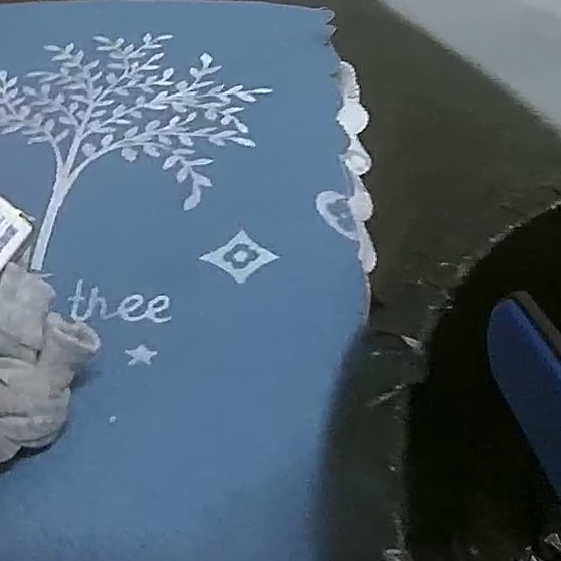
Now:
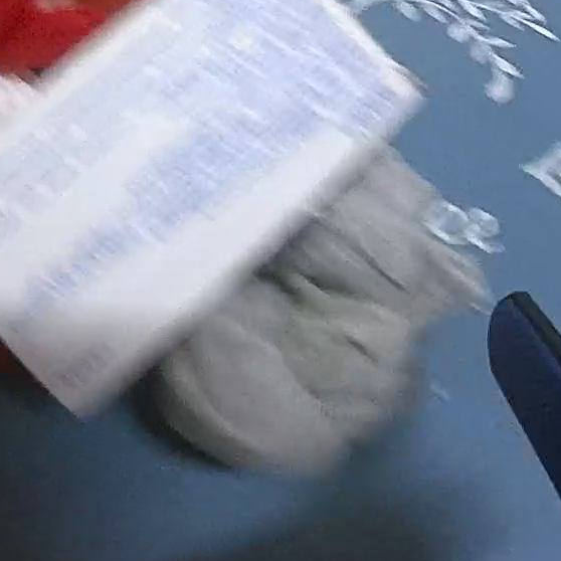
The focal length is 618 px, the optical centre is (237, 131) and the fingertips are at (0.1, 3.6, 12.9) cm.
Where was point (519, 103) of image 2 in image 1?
[207, 207]
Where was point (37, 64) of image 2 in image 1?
out of view
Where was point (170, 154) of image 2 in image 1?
out of view
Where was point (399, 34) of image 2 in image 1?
[119, 175]
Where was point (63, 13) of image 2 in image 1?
out of view
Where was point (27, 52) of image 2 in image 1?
out of view
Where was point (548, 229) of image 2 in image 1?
[212, 298]
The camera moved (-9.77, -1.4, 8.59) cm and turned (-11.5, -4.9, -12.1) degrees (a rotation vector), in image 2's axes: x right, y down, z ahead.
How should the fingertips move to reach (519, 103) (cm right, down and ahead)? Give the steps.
Same point in image 1: (207, 207)
Lens distortion: too large to triangulate
Depth: about 22.0 cm
Right of the camera: about 10.8 cm
Down from the camera: about -1.1 cm
From the fingertips = (right, down, depth) - fingertips = (10.8, -1.1, 22.0) - (0.1, 3.6, 12.9) = (10.7, -4.7, 9.1) cm
Between the fingers? no
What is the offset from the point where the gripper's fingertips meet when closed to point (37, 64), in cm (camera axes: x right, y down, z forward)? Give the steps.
Same point in image 1: out of view, so can't triangulate
Depth: about 15.4 cm
Right of the camera: about -5.2 cm
Down from the camera: about -1.7 cm
From the fingertips = (right, down, depth) - fingertips = (-5.2, -1.7, 15.4) - (0.1, 3.6, 12.9) = (-5.3, -5.3, 2.5) cm
Between the fingers? no
